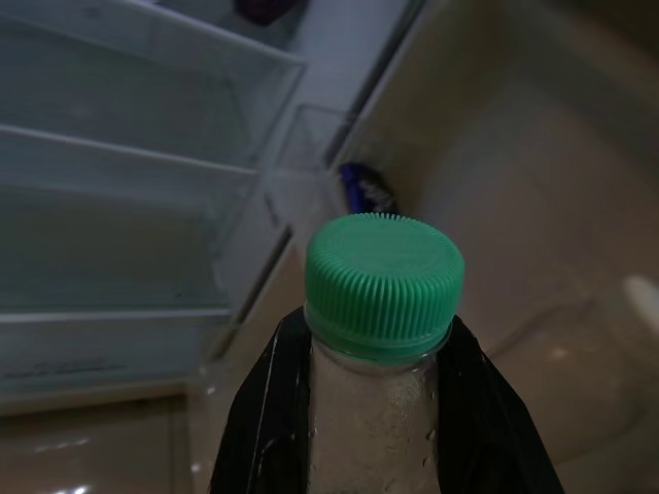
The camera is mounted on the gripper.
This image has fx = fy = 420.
1. What's the camera depth reading for the green cap seen at (384, 283)?
(A) 2.6 in
(B) 1.4 in
(A)
2. What distance separates the point at (470, 340) from the camera?
(A) 1.4 in
(B) 3.4 in
(C) 2.2 in
(D) 0.9 in
(B)
3. Judging from the image, how far is the point at (529, 436) from the green cap seen at (384, 283)?
(A) 2.5 in
(B) 1.5 in
(C) 0.9 in
(D) 4.4 in
(B)
4. Compute the norm of the vector from the point at (470, 340) to the point at (265, 376).
(A) 1.7 in
(B) 2.7 in
(C) 4.4 in
(D) 7.2 in
(A)
5. Tell me how far into the scene the point at (347, 470) sits, measured from the camera.
(A) 3.3 in
(B) 6.2 in
(A)
6. Guess how far the point at (265, 376) is from the lens.
(A) 3.1 in
(B) 2.1 in
(C) 4.6 in
(D) 1.5 in
(A)
7. Quick one: depth of the point at (421, 400)?
(A) 3.1 in
(B) 5.4 in
(C) 16.0 in
(D) 9.3 in
(A)
8. Length of the straight line joining the point at (338, 318) and the point at (347, 470)?
(A) 0.7 in
(B) 1.4 in
(B)
